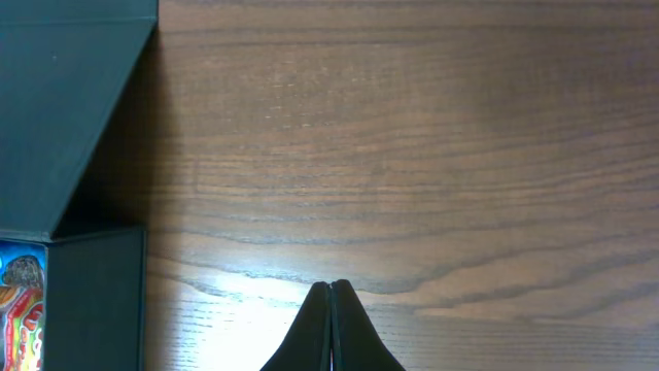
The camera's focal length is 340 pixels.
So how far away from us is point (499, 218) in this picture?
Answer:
22.3 cm from the camera.
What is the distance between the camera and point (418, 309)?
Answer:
Approximately 23.3 cm.
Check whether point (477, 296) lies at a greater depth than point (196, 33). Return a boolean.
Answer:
False
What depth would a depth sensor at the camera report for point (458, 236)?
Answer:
Roughly 22.8 cm from the viewpoint.
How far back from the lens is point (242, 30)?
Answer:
Approximately 25.4 cm.
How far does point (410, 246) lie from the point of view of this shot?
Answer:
Approximately 23.4 cm.
